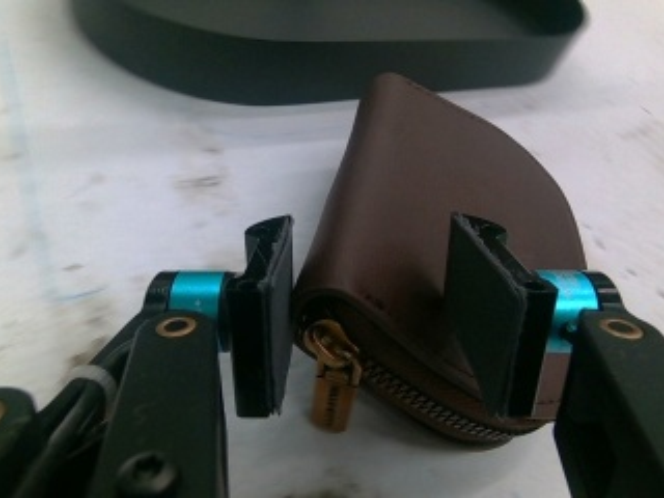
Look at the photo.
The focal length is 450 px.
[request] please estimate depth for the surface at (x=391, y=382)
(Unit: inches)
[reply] It's about 4.0 inches away.
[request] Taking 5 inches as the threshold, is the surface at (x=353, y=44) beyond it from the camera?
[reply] Yes
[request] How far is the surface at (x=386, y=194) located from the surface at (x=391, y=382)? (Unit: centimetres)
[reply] About 5.1 centimetres apart.
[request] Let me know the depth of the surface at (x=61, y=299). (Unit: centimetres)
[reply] The surface at (x=61, y=299) sits about 12.3 centimetres away.
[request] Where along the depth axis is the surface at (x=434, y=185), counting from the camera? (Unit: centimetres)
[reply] 14.2 centimetres, roughly.
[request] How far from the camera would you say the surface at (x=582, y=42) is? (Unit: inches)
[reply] About 12.7 inches.
